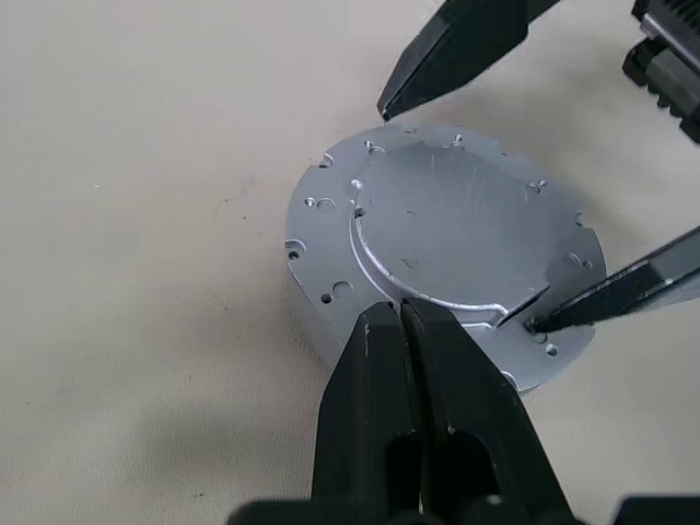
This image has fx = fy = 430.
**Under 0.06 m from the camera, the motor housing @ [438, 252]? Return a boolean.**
False

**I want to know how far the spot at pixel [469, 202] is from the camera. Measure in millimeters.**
125 mm

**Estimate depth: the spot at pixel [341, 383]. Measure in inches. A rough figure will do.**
3 in

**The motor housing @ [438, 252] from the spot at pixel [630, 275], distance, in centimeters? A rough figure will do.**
4 cm

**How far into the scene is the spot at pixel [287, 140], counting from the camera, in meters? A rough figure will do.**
0.16 m

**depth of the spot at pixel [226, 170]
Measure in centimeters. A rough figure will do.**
15 cm

